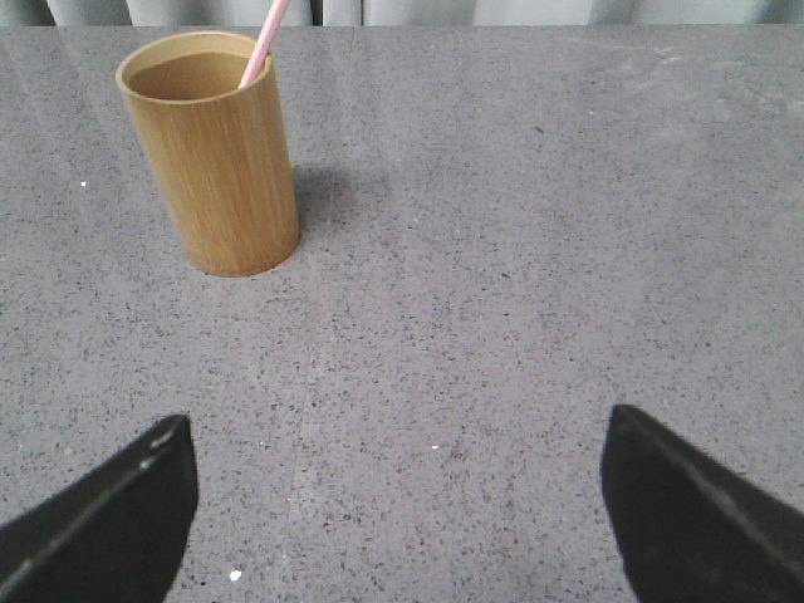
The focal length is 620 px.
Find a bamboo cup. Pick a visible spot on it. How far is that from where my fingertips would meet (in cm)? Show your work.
Where the fingertips would meet: pixel (413, 456), depth: about 11.7 cm
Bamboo cup: pixel (214, 143), depth: about 33.0 cm
Forward = object depth - fingertip depth = 33.0 - 11.7 = 21.3 cm
Right of the fingertips: about -10.0 cm
Down from the fingertips: about -10.8 cm
Total distance = sqrt(forward^2 + right^2 + down^2) = sqrt(21.3^2 + (-10.0)^2 + (-10.8)^2) = 25.9 cm
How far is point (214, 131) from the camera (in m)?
0.325
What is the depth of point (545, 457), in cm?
31.7
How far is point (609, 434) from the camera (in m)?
0.113
